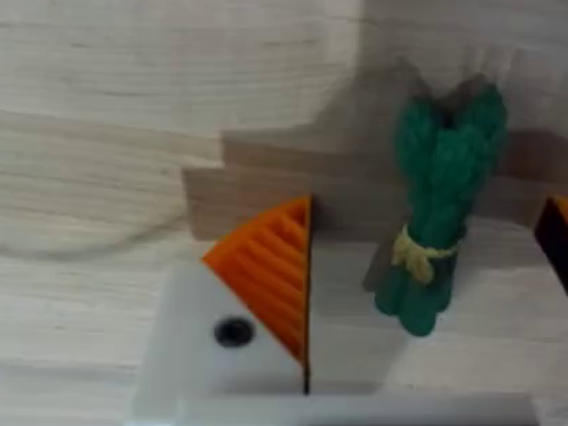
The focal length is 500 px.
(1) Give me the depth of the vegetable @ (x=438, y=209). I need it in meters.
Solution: Around 0.171m
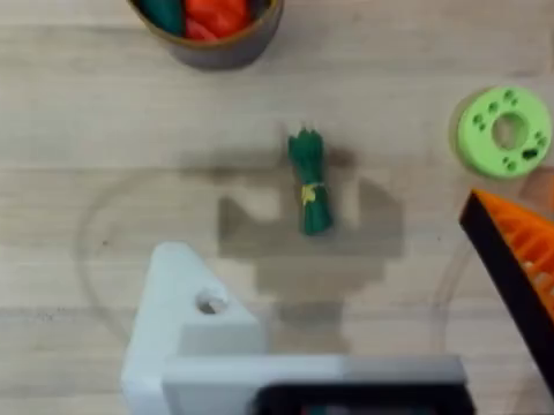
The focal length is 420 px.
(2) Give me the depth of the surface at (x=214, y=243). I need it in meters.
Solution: Around 0.432m
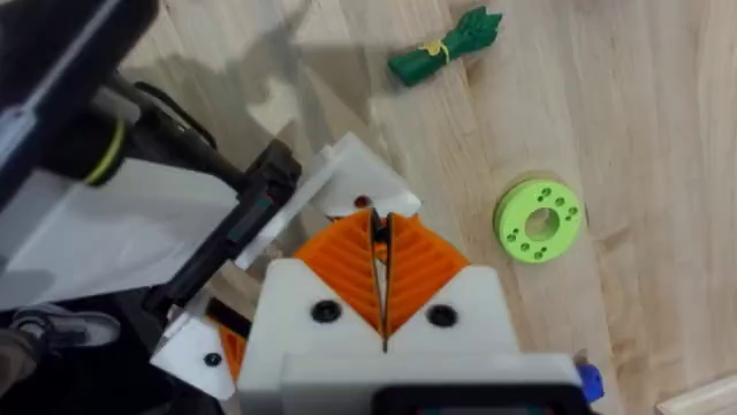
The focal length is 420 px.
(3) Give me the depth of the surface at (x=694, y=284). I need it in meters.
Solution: Around 0.503m
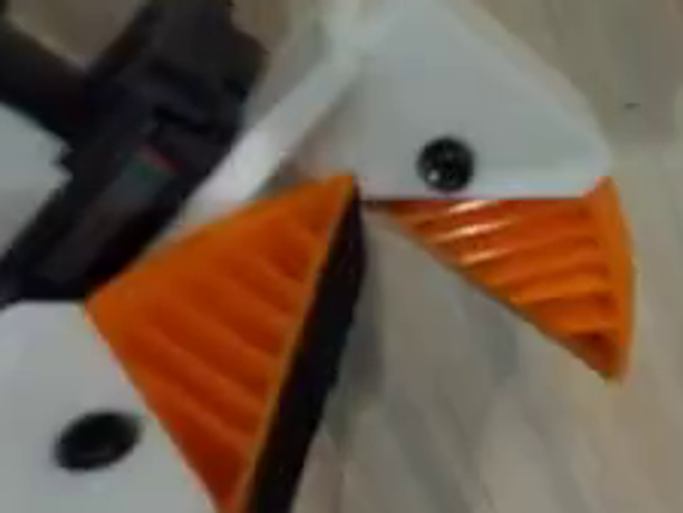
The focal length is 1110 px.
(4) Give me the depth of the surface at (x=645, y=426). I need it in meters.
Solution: Around 0.456m
